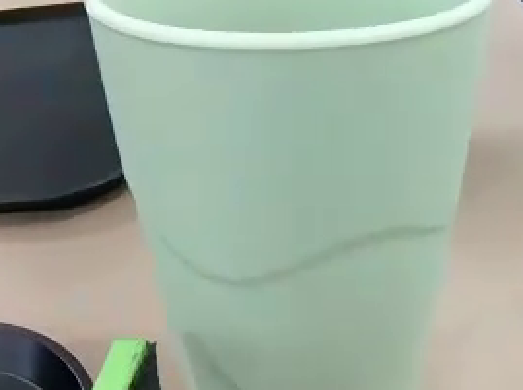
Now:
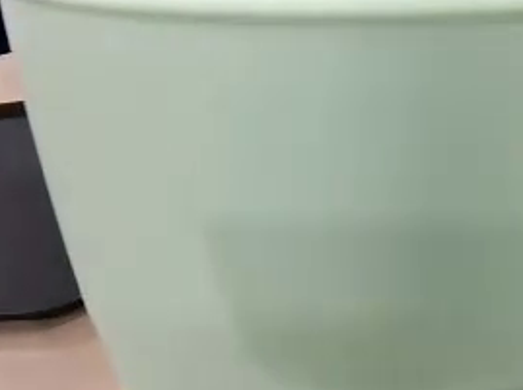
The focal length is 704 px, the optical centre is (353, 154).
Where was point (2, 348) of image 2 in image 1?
[10, 239]
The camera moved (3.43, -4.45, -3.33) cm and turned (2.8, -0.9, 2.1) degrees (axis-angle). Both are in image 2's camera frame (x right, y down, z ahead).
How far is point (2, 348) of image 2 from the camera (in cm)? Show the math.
Match in image 1: (10, 239)
Lens distortion: too large to triangulate
Estimated depth ≈ 34.9 cm
